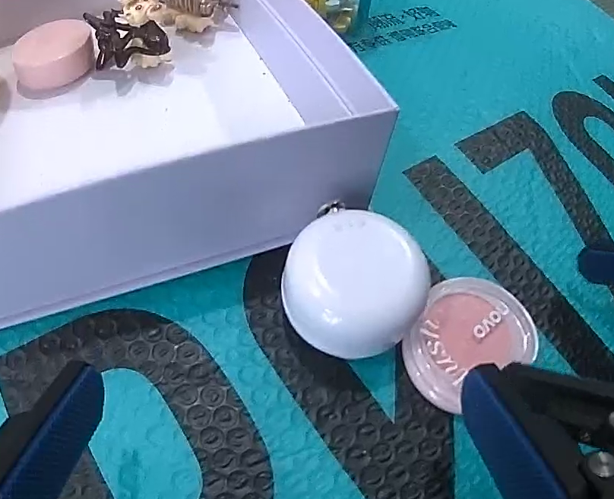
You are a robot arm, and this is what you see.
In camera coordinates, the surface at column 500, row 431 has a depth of 9.1 cm.
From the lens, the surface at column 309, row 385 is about 16.0 cm away.
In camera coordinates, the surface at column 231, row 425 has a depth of 14.8 cm.
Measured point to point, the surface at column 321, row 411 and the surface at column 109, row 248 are 9.0 cm apart.
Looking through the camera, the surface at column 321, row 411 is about 15.5 cm away.
